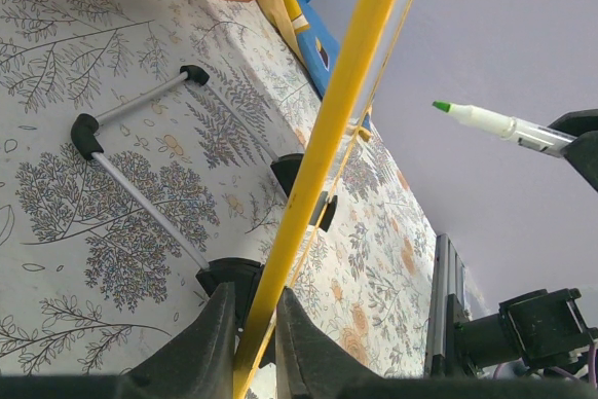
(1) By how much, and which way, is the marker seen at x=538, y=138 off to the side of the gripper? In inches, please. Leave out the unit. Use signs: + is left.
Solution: -4.7
